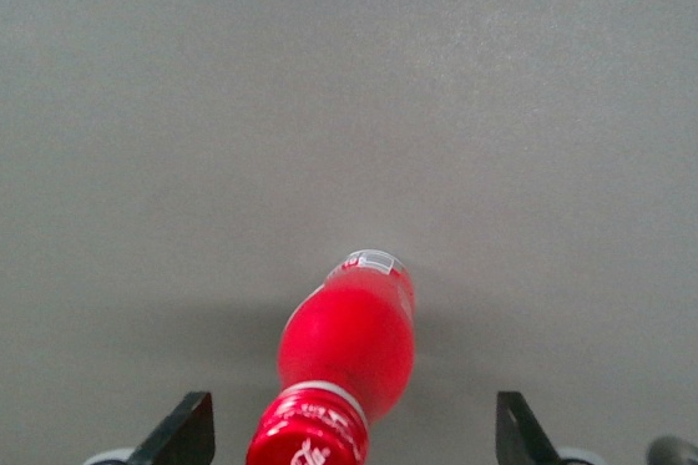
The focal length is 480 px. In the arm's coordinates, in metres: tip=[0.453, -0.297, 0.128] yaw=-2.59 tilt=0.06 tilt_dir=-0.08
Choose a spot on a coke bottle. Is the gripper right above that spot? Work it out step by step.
Coke bottle: at (347, 359)
Going straight down, the gripper lands at: (349, 400)
Error right in the image: about 0.003 m
Error up in the image: about 0.020 m
Image right, in the arm's axes = (cos(yaw), sin(yaw)) = (cos(-2.59), sin(-2.59)) = (-0.852, -0.524)
Image up, in the arm's axes = (-sin(yaw), cos(yaw)) = (0.524, -0.852)
Move = error right * image right + error up * image up = 0.003 * (-0.852, -0.524) + 0.020 * (0.524, -0.852) = (0.008, -0.019) m
Target = tip + move = (0.453, -0.297) + (0.008, -0.019) = (0.461, -0.316) m
Distance to move = sqrt(0.008^2 + (-0.019)^2) = 0.021 m
Lined up (within 0.02 m)? 0.021 >= 0.02, so no
